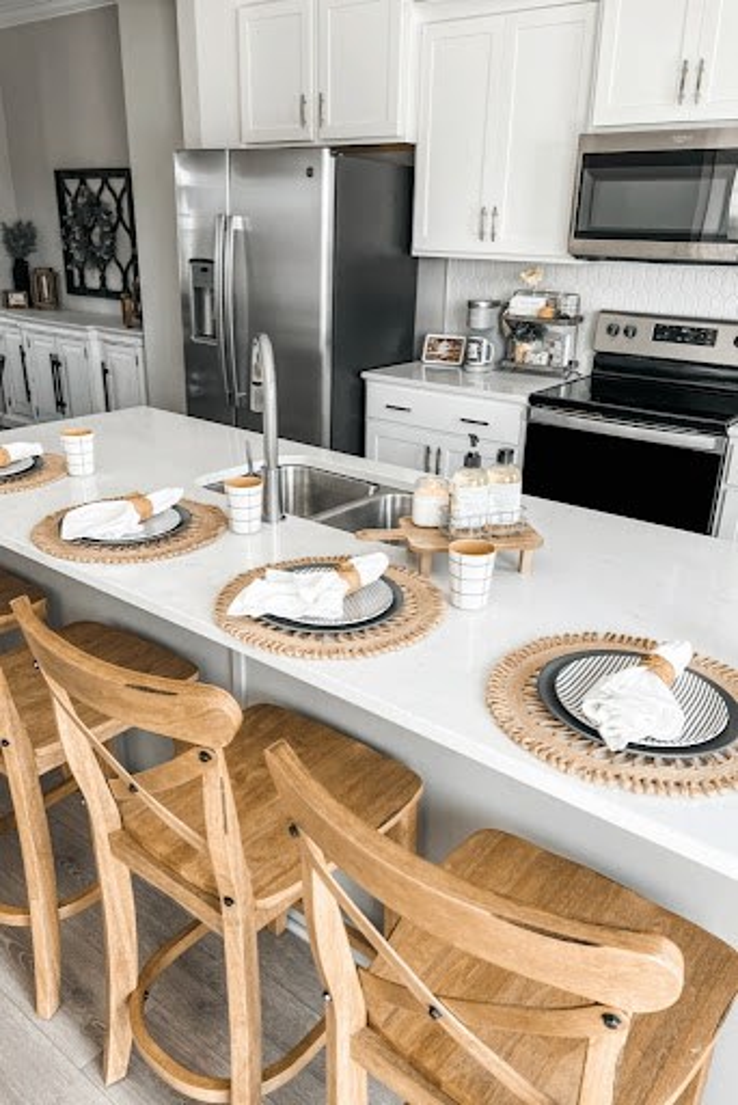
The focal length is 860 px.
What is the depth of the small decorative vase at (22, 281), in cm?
616.4
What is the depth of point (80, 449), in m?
2.08
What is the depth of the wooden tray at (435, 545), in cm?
157.3
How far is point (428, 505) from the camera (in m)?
1.62
